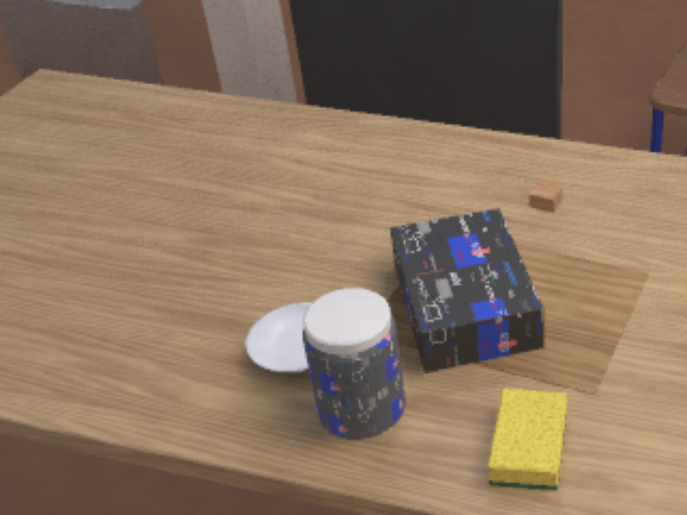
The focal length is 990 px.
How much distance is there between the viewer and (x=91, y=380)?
112.4cm

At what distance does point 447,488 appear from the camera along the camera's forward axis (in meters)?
0.937

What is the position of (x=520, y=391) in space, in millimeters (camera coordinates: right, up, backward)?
(174, -135, -978)

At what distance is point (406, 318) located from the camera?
112.8 centimetres

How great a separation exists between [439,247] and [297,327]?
17.9cm

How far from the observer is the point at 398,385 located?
0.983 m

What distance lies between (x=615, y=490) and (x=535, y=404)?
0.115 m

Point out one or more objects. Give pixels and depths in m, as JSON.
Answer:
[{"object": "jar", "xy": [355, 363], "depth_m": 0.930}, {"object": "sponge", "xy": [529, 440], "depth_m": 0.928}]

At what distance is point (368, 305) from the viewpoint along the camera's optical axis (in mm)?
956

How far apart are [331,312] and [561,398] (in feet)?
0.788

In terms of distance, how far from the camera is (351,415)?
3.190 feet

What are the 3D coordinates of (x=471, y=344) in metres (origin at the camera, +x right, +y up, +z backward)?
(0.133, -0.092, -1.039)

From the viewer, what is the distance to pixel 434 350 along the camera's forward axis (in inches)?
40.85

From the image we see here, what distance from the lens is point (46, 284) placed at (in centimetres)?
126.7
